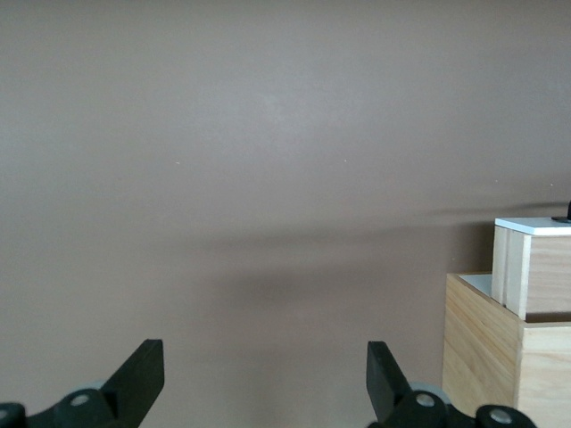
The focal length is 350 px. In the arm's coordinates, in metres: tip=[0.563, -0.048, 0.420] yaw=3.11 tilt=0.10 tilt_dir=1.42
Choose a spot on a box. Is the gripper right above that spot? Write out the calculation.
Box: pixel (504, 360)
Going straight down, the gripper lands at: (284, 207)
Error right in the picture ≈ 0.285 m
Error up in the picture ≈ -0.182 m
Picture right, in the arm's axes = (cos(yaw), sin(yaw)) = (cos(3.11), sin(3.11)) = (-1.000, 0.032)
Picture up, in the arm's axes = (-sin(yaw), cos(yaw)) = (-0.032, -1.000)
Move = error right * picture right + error up * picture up = 0.285 * (-1.000, 0.032) + (-0.182) * (-0.032, -1.000) = (-0.279, 0.191) m
Target = tip + move = (0.563, -0.048) + (-0.279, 0.191) = (0.284, 0.143) m
Distance to move = sqrt((-0.279)^2 + 0.191^2) = 0.338 m
Lined up (within 0.02 m)? 0.338 >= 0.02, so no
